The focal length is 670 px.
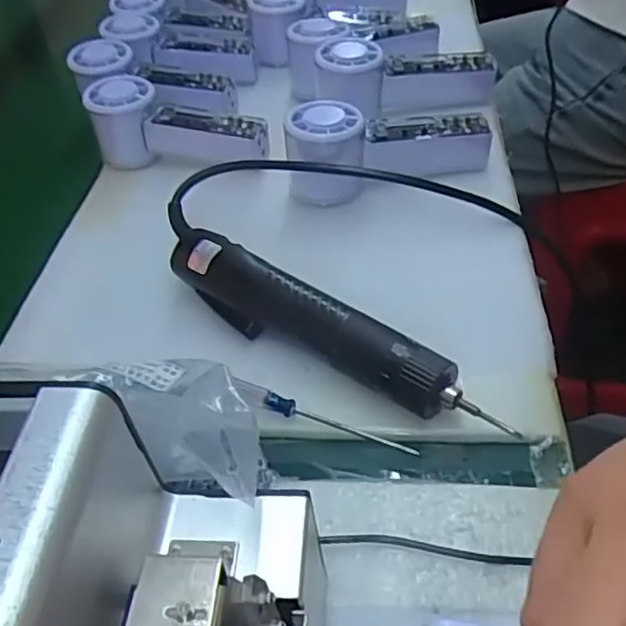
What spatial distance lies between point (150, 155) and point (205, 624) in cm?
45.2

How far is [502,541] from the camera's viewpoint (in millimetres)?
304

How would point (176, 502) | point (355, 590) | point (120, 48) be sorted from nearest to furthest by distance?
point (176, 502) → point (355, 590) → point (120, 48)

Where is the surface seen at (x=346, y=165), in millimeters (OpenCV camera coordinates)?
(24, -104, 475)

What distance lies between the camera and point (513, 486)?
331 millimetres

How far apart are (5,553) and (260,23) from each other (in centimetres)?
60.0

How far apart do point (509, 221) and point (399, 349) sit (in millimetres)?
172

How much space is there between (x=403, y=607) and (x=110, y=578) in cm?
12.8

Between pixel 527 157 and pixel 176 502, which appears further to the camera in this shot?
pixel 527 157

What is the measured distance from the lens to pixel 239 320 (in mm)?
407

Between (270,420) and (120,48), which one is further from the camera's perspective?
(120,48)

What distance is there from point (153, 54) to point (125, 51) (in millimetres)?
45

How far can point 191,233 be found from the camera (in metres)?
0.446

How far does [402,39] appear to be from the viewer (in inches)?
25.11

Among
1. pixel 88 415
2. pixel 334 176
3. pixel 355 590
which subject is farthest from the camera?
pixel 334 176

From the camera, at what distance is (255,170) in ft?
1.584

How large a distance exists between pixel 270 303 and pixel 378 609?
178mm

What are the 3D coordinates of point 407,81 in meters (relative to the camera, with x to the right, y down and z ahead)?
(0.081, -0.197, 0.569)

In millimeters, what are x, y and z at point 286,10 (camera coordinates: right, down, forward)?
(-26, -297, 658)

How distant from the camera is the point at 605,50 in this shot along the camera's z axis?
76.2 cm

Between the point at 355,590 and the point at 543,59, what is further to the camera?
the point at 543,59

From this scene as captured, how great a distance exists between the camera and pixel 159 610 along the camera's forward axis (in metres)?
0.200

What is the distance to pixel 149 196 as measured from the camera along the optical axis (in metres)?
0.564
